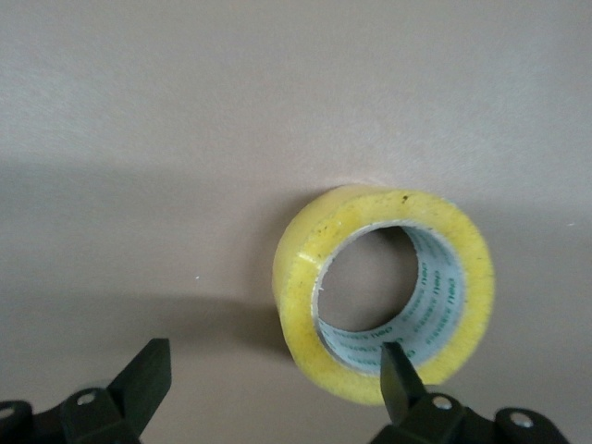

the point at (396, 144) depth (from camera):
20.7 cm
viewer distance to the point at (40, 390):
19.7 cm
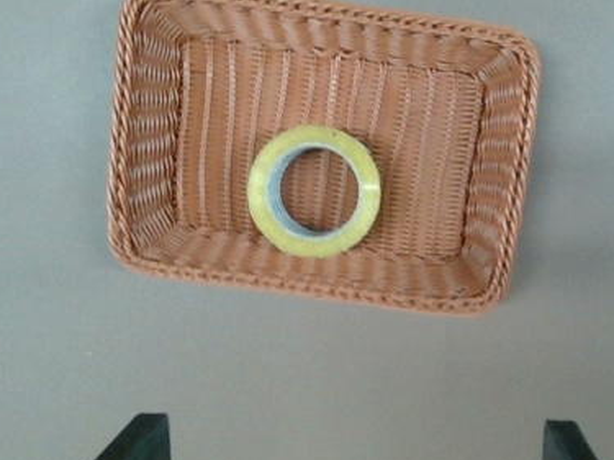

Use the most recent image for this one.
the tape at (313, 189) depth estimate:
59.7 cm
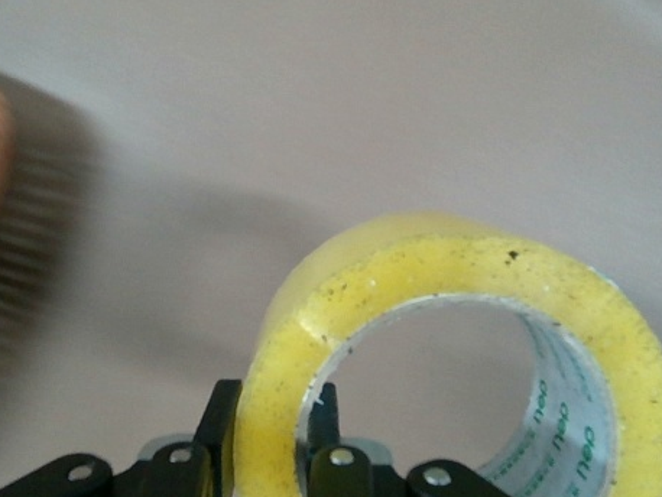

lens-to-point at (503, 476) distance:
18.0 cm
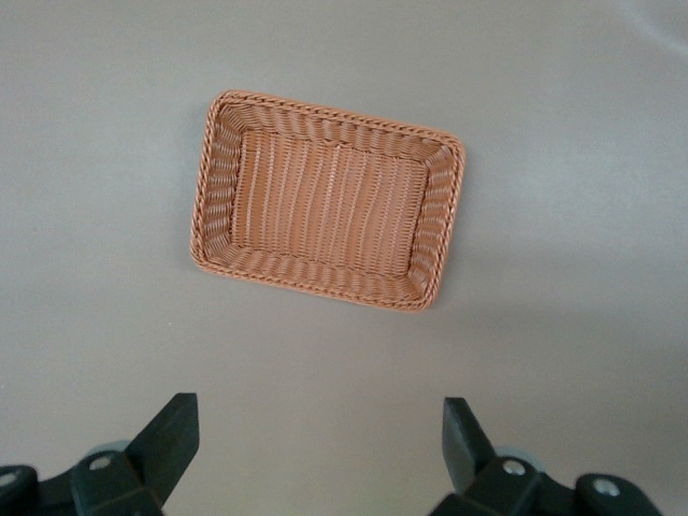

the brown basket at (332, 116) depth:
54.3 cm
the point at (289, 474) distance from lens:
67.3 cm
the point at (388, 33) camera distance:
58.1 cm
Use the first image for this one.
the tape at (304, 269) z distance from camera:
16.0 cm
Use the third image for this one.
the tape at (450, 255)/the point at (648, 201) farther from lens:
the point at (648, 201)
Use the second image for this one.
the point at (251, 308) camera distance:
62.3 cm
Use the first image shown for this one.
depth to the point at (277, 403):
21.9 cm
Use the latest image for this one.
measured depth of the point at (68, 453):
67.2 cm
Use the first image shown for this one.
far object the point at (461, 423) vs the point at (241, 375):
the point at (241, 375)
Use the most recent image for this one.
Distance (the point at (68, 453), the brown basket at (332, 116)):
67.6 cm
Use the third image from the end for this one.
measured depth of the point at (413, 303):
54.6 cm
